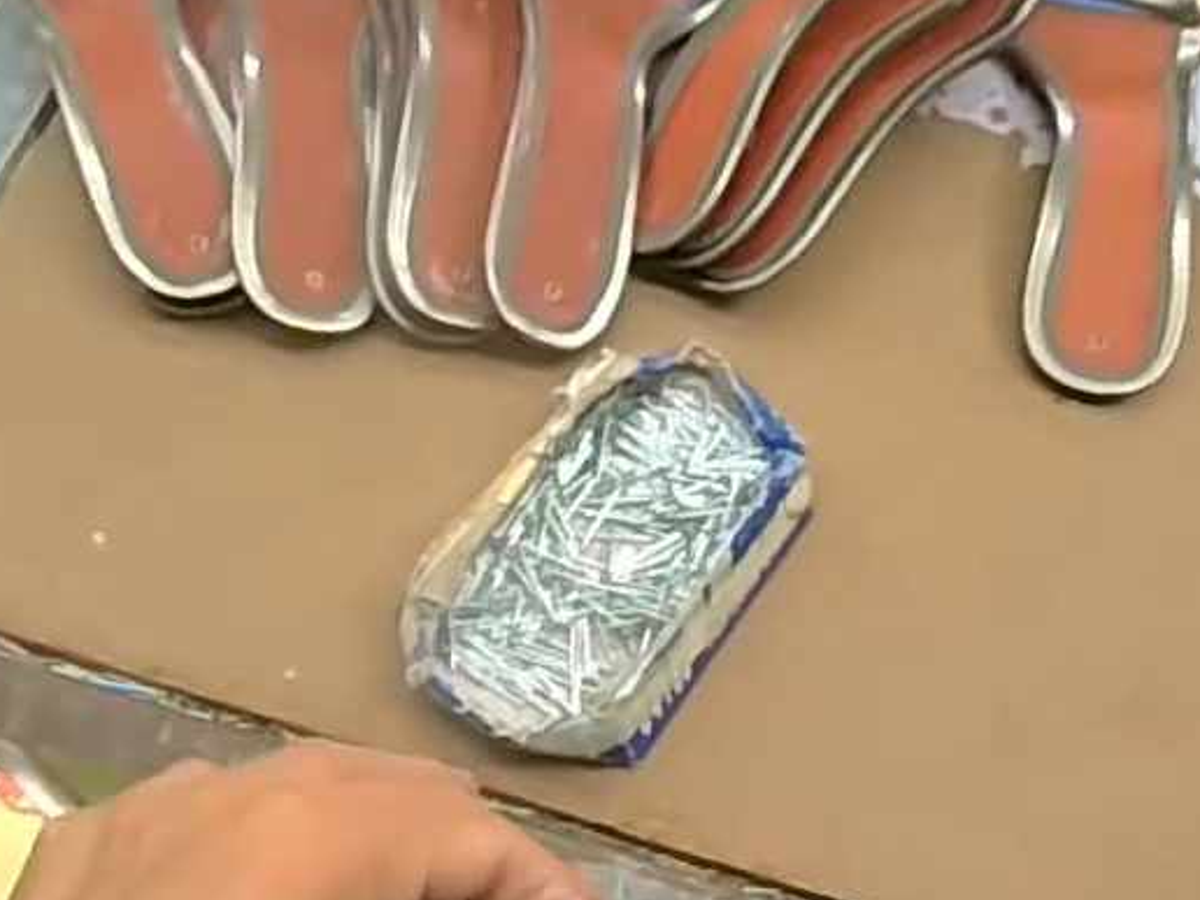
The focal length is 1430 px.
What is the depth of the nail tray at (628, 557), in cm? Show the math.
Opposite edges: (734, 371), (479, 735)
Physical size ≈ 12.8 cm
Size in the image = √((734 - 479)² + (735 - 371)²) = 444 px
Distance from the camera = focal length · physical size / size in the image = 1430 · 12.8 / 444 = 41.2 cm
